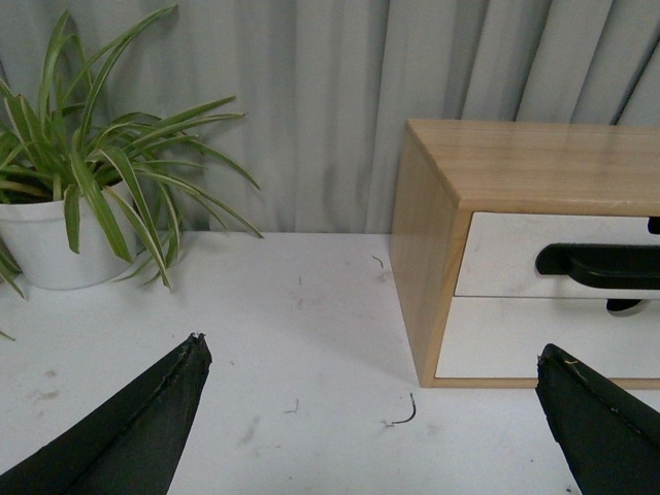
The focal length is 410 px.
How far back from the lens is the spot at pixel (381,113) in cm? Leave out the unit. 57.0
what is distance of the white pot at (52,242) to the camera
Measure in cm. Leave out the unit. 49.0
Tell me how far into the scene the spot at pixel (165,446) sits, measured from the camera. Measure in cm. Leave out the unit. 8.2
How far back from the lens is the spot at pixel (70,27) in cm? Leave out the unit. 52.6
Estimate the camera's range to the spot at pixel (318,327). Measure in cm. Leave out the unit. 50.4
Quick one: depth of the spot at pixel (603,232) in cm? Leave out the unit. 32.6
